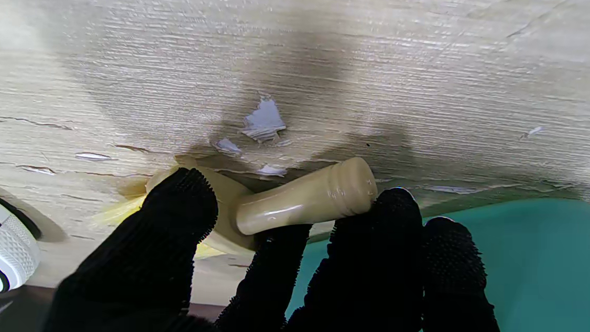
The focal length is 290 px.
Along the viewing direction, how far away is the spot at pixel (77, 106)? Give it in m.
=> about 0.109m
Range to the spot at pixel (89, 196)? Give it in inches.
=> about 6.9in
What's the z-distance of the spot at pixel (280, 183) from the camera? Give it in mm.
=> about 142mm
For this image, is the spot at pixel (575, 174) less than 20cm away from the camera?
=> yes
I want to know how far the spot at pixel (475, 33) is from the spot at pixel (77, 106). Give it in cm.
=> about 13.3cm
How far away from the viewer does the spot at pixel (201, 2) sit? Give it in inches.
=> about 2.9in
